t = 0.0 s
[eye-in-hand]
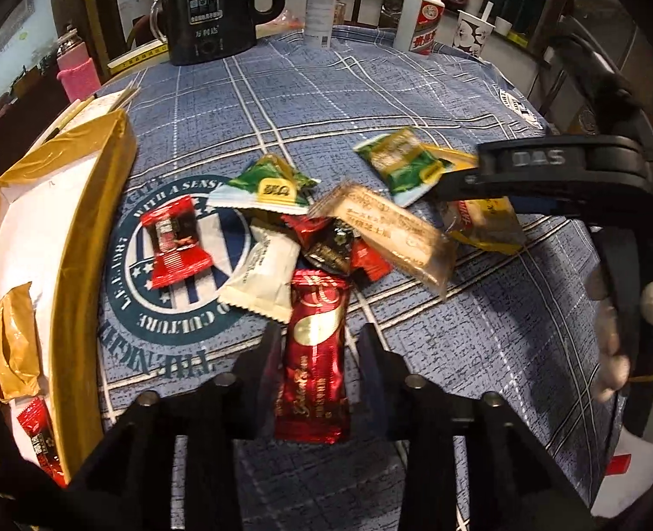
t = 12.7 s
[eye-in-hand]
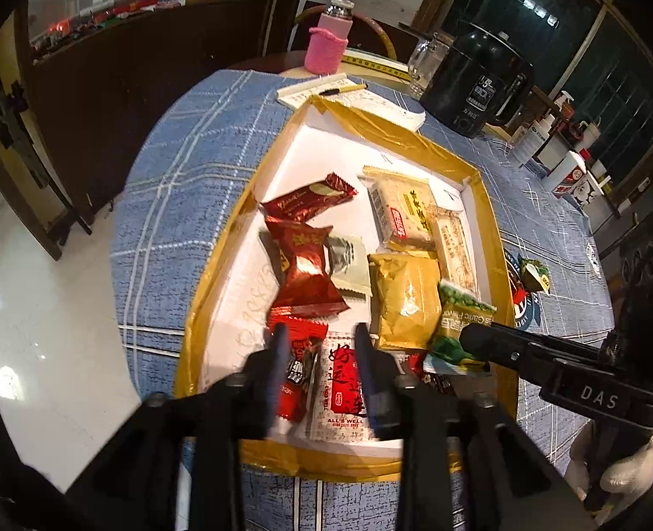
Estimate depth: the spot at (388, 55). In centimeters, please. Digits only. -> 113
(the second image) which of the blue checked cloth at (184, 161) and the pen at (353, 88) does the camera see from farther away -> pen
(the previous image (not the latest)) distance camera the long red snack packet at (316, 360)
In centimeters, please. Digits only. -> 11
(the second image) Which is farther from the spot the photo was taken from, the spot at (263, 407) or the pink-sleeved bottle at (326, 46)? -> pink-sleeved bottle at (326, 46)
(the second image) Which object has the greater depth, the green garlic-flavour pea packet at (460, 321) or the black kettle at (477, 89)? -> black kettle
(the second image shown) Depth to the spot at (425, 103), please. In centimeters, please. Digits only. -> 45
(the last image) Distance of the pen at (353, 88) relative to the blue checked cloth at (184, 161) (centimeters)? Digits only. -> 31
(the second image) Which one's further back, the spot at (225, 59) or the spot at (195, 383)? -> spot at (225, 59)
